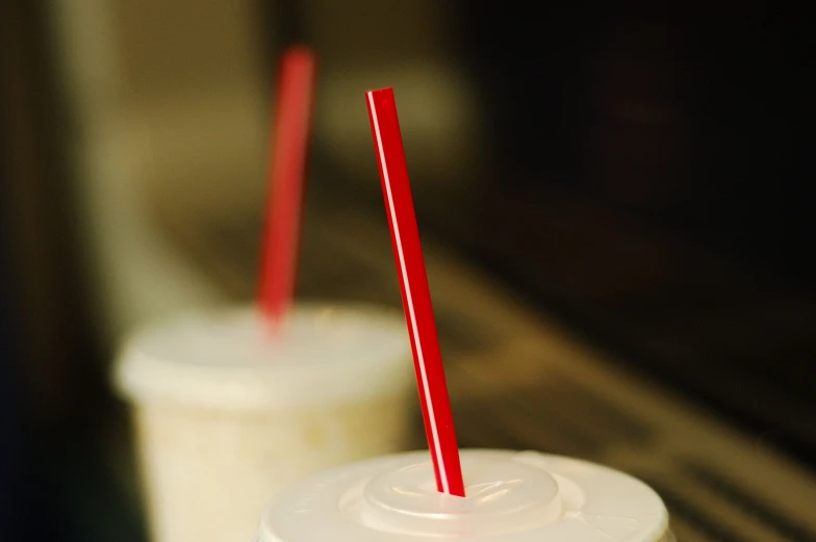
how long the white plastic lid located at (269,360) in real life
In cm, please.
It's about 9.6 cm long.

How broad is the in-focus red straw located at (415,291)? In cm, please.
0.6 cm, roughly.

Along whichever side is longest, how long is the raised center of lid located at (466,514)? In cm, please.
I'd say 4.2 cm.

For my depth test, please say which of the white plastic lid located at (269,360) and the in-focus red straw located at (415,291) is the farther object.
Farther: the white plastic lid

The raised center of lid located at (466,514) is how far from the camera? In cm, please.
Its depth is about 35.5 cm.

